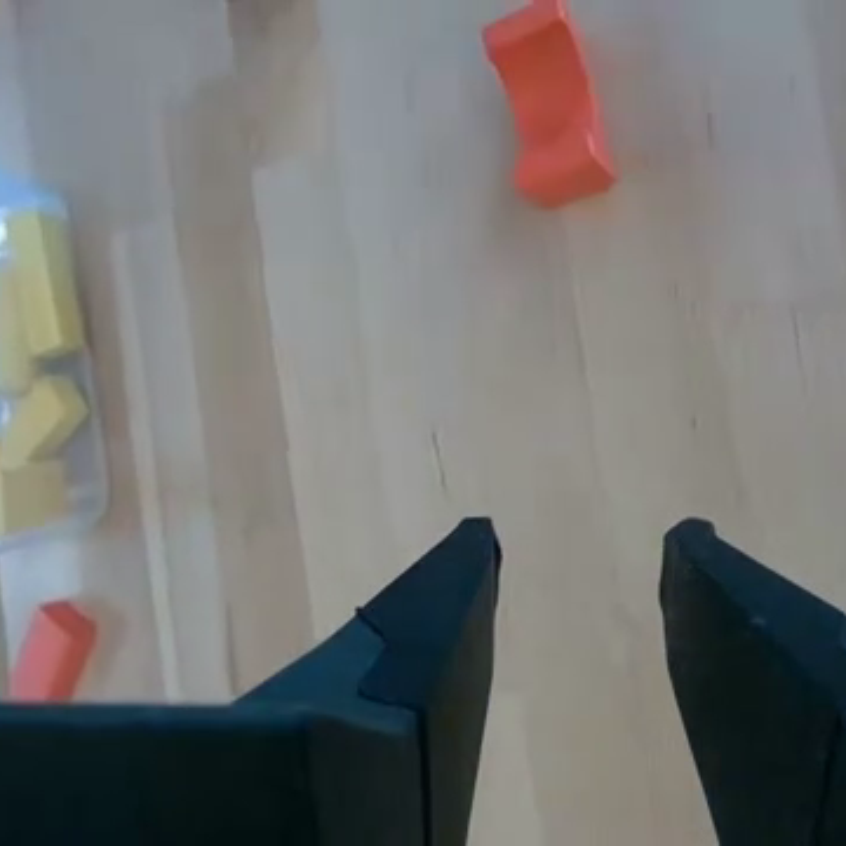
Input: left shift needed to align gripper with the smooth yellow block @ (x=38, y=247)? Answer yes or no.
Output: Yes
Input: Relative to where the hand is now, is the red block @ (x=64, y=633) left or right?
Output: Left
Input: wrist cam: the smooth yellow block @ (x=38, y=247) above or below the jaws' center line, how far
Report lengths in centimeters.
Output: 1.3 centimeters up
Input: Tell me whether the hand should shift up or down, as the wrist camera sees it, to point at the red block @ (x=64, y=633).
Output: Down
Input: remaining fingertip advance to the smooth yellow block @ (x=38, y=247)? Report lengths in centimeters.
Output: Approximately 28.4 centimeters
